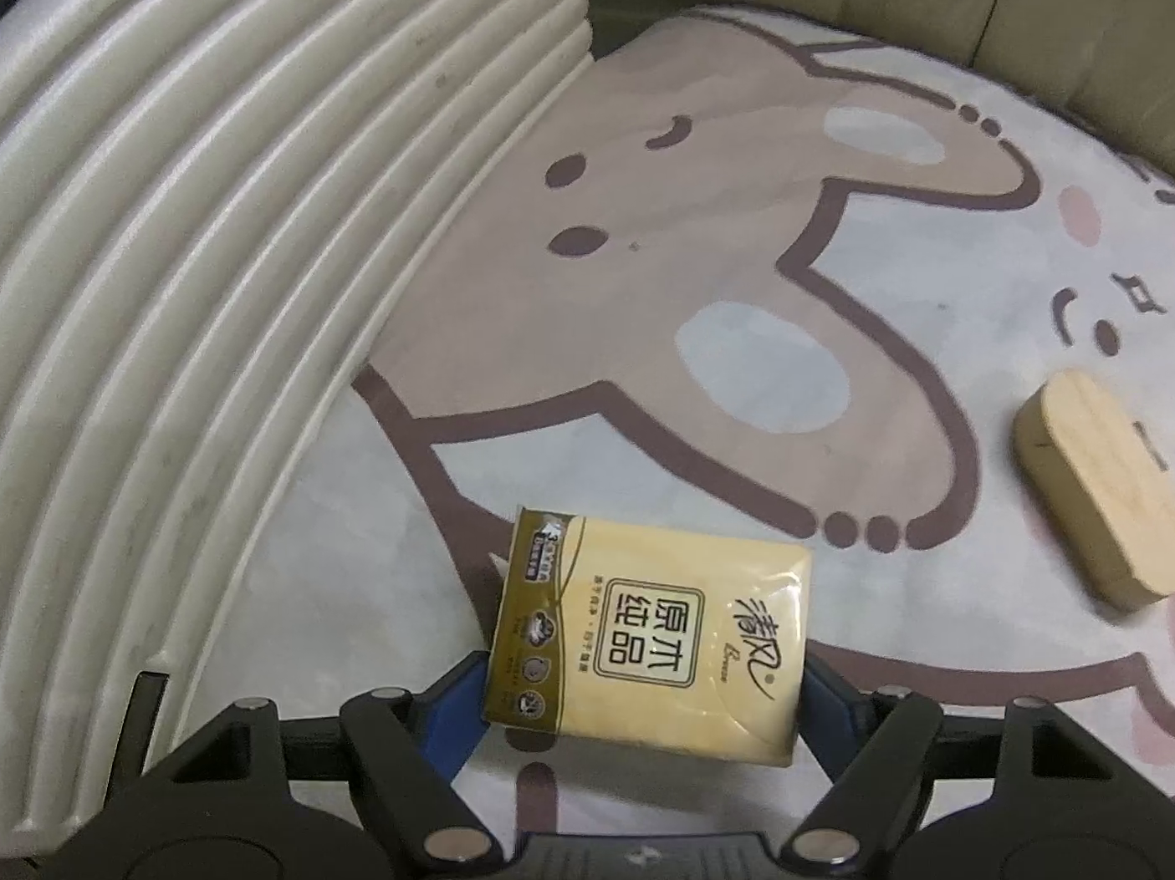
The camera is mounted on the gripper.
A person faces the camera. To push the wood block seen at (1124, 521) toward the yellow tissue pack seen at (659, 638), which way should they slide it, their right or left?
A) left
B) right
B
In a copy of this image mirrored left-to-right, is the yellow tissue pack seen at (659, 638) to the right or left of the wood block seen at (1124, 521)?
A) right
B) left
A
